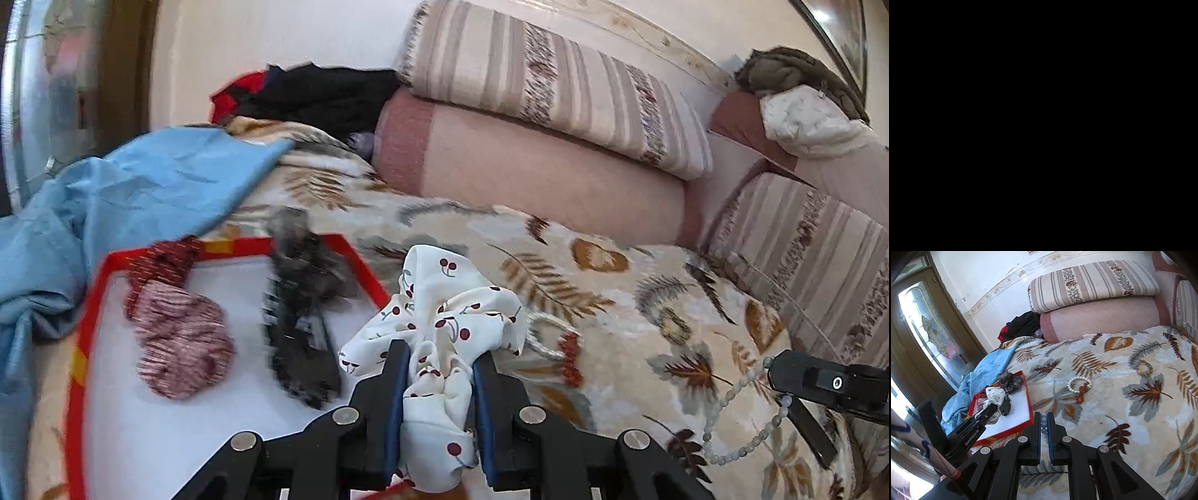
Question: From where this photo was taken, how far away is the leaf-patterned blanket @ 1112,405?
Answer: Approximately 24.7 cm

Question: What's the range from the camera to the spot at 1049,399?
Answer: Approximately 34.8 cm

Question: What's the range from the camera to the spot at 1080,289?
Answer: Approximately 45.1 cm

